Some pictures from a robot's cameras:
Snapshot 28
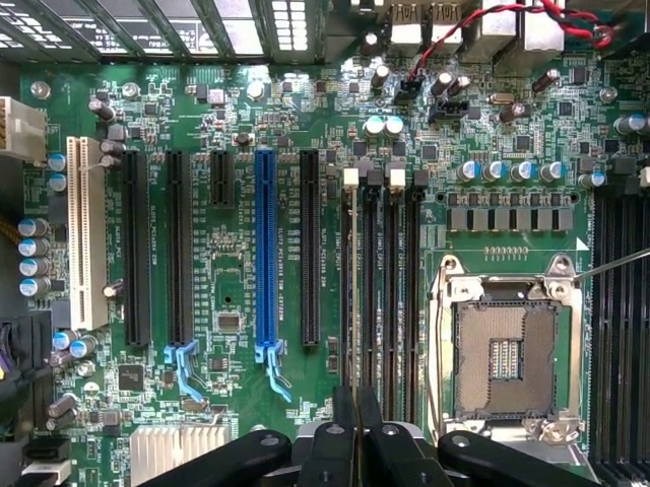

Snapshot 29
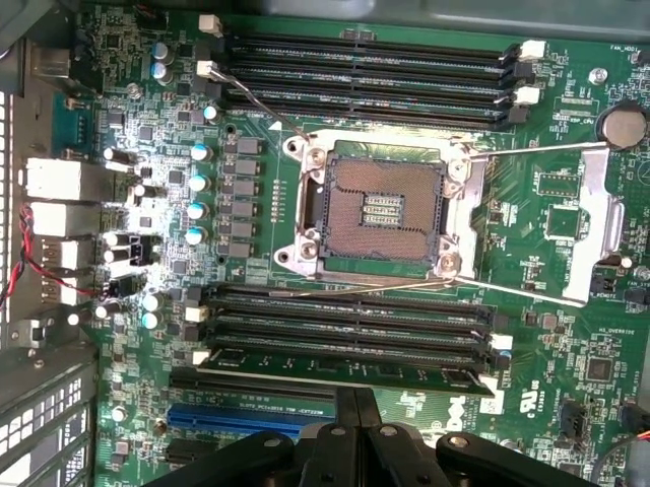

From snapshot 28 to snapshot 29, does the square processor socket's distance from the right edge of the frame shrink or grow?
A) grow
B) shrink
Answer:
A) grow
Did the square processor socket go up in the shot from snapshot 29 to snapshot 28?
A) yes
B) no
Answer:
B) no
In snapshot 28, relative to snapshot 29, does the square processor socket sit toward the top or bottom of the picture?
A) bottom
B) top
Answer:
A) bottom
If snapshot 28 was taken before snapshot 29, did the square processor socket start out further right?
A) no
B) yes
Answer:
B) yes
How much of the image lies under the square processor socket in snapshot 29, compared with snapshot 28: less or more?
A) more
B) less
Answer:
A) more
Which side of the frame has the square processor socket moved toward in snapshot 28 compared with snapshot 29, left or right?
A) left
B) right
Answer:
B) right
